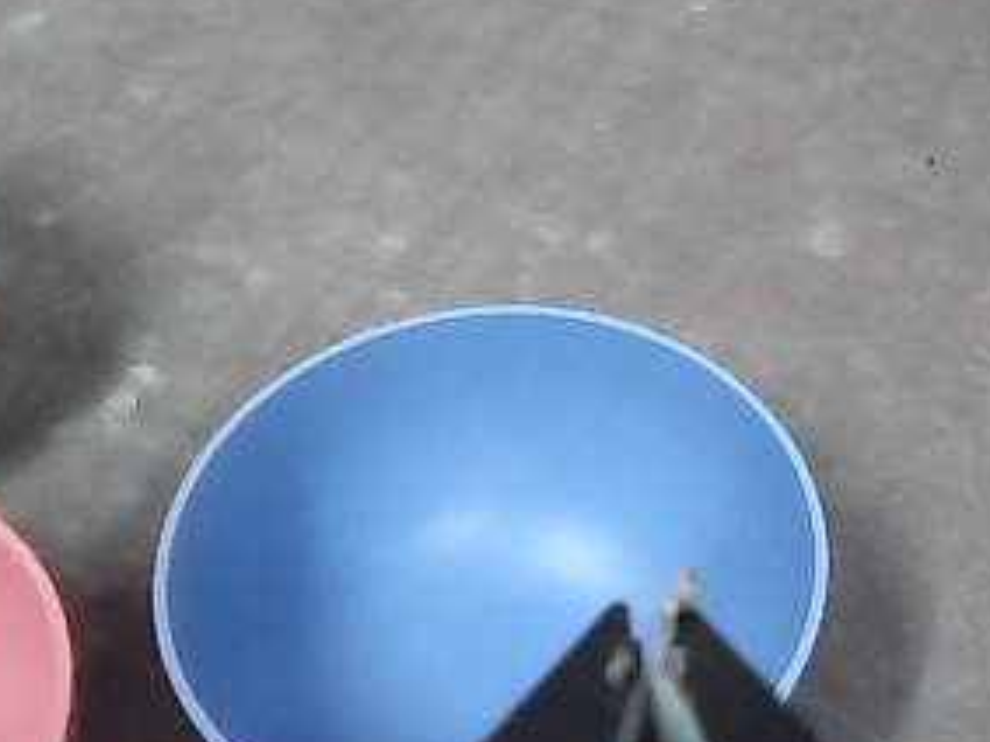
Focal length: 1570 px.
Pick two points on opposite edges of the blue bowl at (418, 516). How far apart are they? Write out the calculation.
Real size ~ 14.7 cm
Edges: (166, 657), (786, 438)
Size in the image = sqrt((786 - 166)**2 + (657 - 438)**2) = 658 px
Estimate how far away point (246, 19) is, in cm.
61.0
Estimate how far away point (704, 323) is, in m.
0.50
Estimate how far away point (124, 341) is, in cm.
49.2
